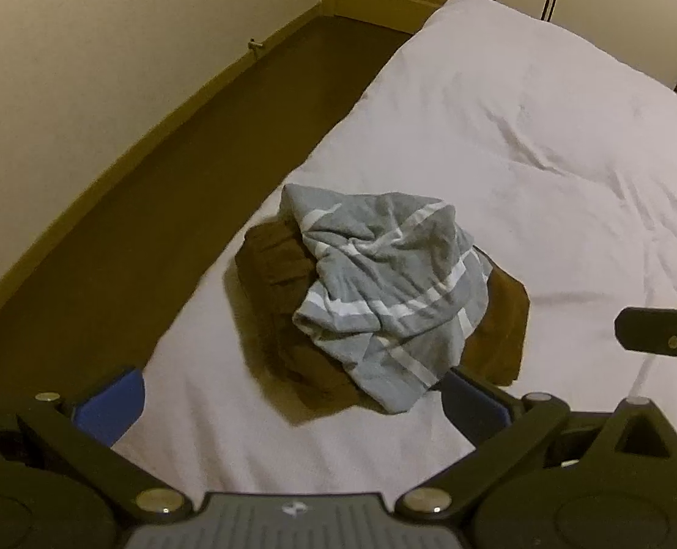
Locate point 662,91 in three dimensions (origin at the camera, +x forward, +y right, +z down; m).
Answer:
(0.747, 0.707, -0.393)

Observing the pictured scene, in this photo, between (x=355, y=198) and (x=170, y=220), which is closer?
(x=355, y=198)

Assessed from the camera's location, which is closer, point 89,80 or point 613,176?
point 613,176

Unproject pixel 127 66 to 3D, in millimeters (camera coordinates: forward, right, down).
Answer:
(948, -504, -511)

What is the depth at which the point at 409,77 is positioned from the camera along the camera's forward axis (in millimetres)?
656

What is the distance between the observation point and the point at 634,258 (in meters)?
0.54

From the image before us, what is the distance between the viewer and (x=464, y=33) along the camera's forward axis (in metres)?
0.74

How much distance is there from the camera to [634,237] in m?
0.56

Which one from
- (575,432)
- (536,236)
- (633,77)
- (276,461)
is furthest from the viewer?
(633,77)

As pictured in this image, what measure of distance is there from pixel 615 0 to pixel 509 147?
5.513 ft

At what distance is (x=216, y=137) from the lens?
1.28 metres

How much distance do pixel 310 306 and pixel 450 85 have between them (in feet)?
1.56

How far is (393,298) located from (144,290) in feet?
2.66

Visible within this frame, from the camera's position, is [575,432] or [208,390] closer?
[575,432]

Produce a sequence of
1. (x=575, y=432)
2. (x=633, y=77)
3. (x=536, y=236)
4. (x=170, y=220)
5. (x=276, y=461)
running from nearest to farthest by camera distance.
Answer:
(x=575, y=432) < (x=276, y=461) < (x=536, y=236) < (x=633, y=77) < (x=170, y=220)

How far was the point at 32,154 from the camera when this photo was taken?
828 mm

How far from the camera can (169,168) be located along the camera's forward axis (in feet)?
3.97

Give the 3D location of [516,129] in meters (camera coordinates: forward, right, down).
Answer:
(0.623, 0.267, -0.215)

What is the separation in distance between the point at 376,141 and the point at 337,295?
11.22 inches

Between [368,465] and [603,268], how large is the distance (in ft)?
1.27

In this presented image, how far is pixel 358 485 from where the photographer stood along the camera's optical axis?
374 mm

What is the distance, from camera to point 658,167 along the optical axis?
24.51 inches

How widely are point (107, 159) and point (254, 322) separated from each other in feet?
2.91
